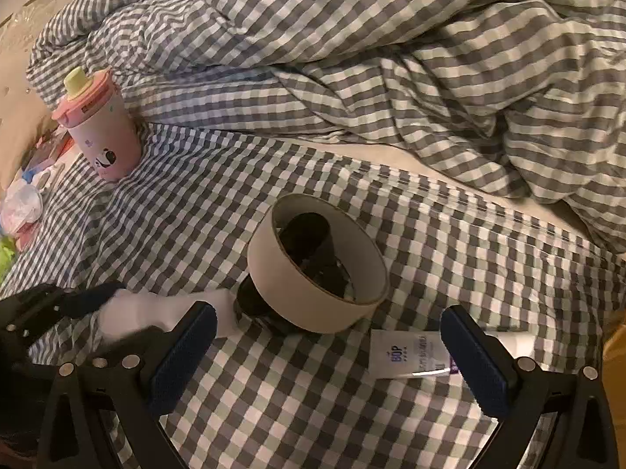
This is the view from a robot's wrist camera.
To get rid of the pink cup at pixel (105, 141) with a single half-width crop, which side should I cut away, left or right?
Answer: left
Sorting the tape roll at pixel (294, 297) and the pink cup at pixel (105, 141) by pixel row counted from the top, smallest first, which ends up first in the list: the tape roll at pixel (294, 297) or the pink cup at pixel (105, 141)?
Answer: the pink cup
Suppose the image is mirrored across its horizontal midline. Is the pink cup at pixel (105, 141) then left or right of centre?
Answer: left
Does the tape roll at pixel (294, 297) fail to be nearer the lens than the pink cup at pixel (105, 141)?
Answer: no
